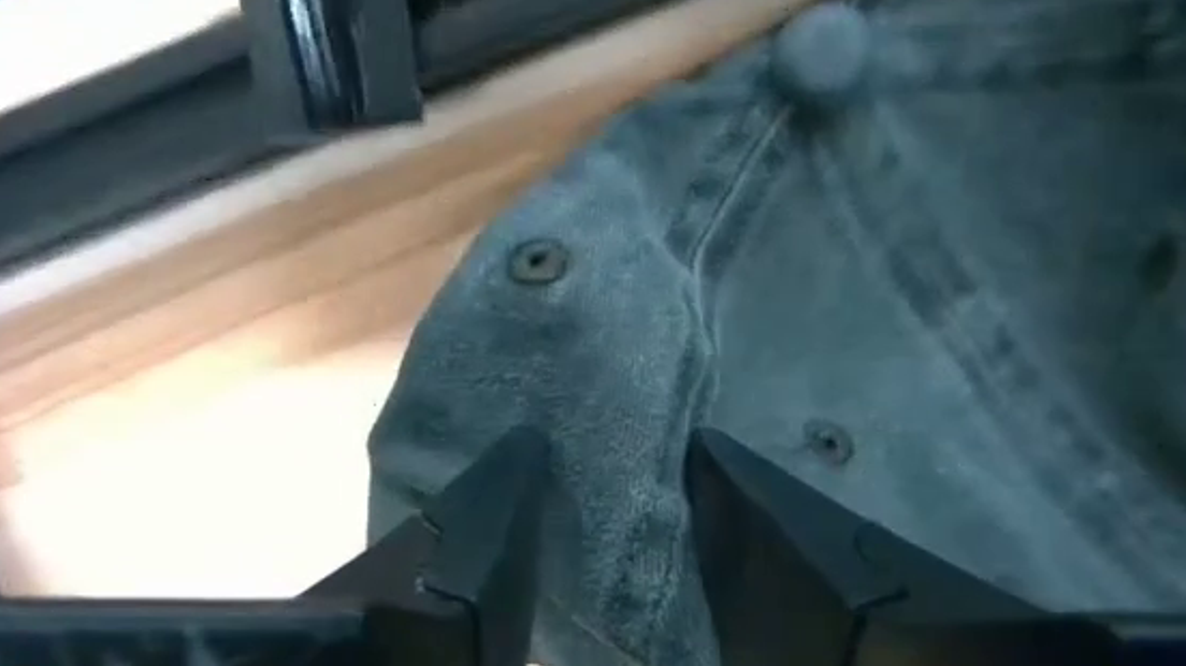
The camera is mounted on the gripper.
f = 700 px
1. If the top button seen at (821, 44) gets towed away from the middle of the image, which side goes last, left or right?
1. right
2. left
2. left
2. Would the NumPy slice img[:, img.shape[1] // 2:] include the top button seen at (821, 44)?
1. no
2. yes
2. yes
